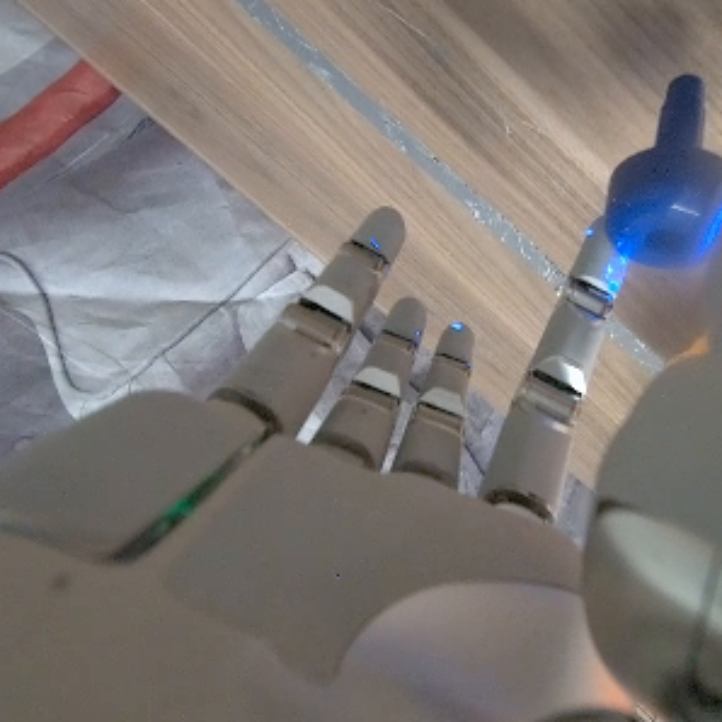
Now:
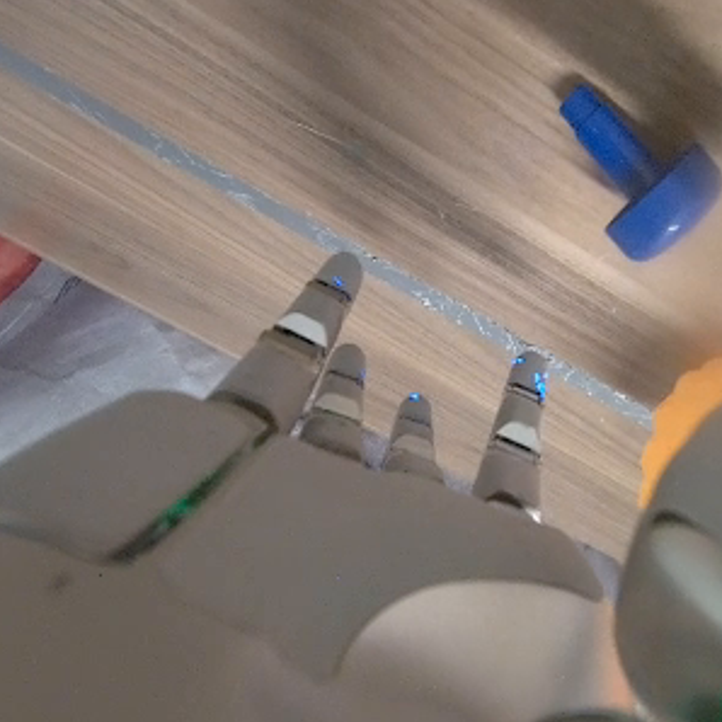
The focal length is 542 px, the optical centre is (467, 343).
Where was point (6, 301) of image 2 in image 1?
[84, 127]
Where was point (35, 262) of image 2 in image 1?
[115, 95]
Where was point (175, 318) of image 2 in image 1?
[237, 179]
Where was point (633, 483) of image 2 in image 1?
hidden
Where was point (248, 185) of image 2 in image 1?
[330, 61]
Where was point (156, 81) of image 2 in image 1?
out of view
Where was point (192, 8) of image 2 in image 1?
out of view
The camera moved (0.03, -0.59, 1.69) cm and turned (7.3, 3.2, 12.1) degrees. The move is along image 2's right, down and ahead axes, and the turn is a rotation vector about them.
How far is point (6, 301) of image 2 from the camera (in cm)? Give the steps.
In image 1: (84, 127)
Lens distortion: small, but non-square pixels can throw off triangulation
Estimated depth ≈ 44.0 cm
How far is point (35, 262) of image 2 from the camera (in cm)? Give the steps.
In image 1: (115, 95)
Lens distortion: small, but non-square pixels can throw off triangulation
Estimated depth ≈ 45.4 cm
